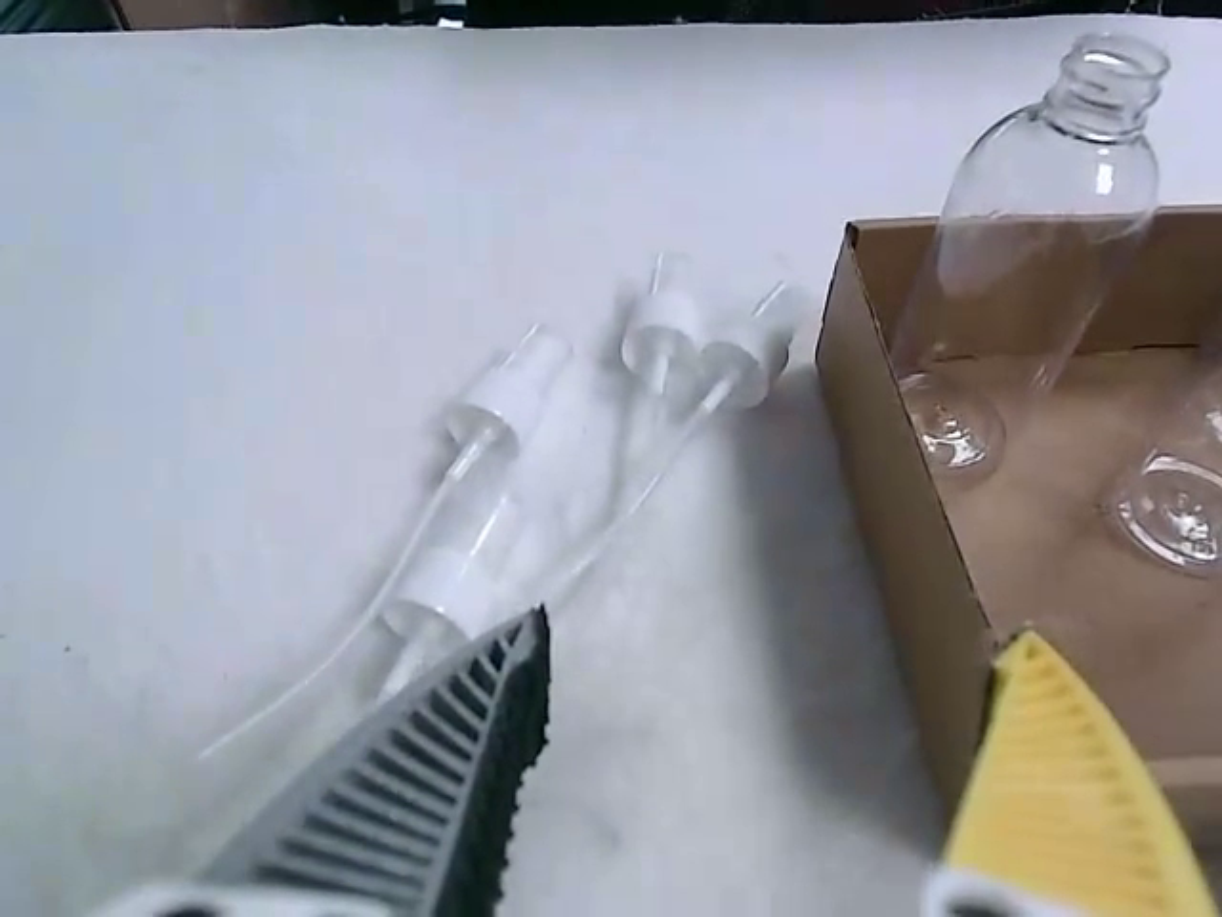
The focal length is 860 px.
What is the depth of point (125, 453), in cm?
25.1
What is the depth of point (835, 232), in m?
0.324
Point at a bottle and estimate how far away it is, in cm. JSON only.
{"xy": [1054, 191], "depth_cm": 18.3}
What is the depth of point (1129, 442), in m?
0.255
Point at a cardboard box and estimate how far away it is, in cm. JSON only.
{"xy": [1016, 553], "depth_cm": 23.2}
